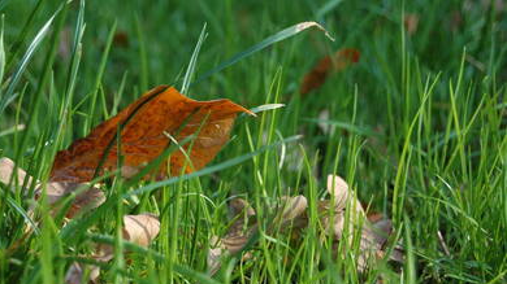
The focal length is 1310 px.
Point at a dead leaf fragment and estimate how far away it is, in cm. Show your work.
Pixel: (150, 138)
Edges: (53, 164), (246, 109)
Span in the image = sqrt((246 - 53)^2 + (164 - 109)^2) = 201 px
Physical span: about 8.5 cm
Distance = focal length * physical span / span in the image = 1310 * 8.5 / 201 = 55.4 cm
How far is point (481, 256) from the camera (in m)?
0.553
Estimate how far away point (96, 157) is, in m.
0.560
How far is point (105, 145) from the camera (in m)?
0.559
